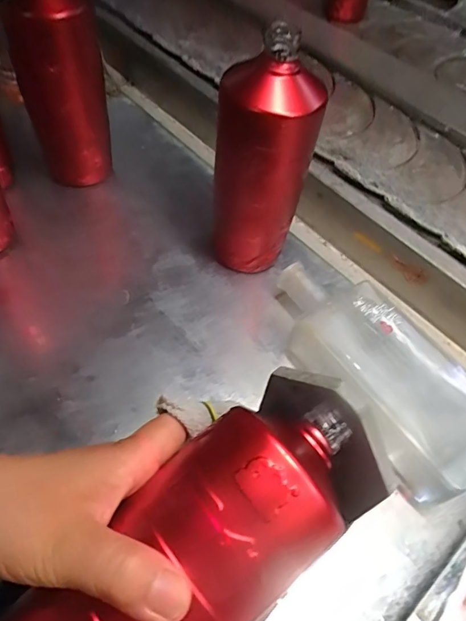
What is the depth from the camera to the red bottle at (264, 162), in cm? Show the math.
Edges: (290, 25), (224, 266)
Real span parallel to the image plane ≈ 21.7 cm
Apparent span = sqrt((290 - 224)^2 + (266 - 25)^2) = 250 px
Focal length ≈ 440 px
Depth = focal length * real span / apparent span = 440 * 21.7 / 250 = 38.2 cm
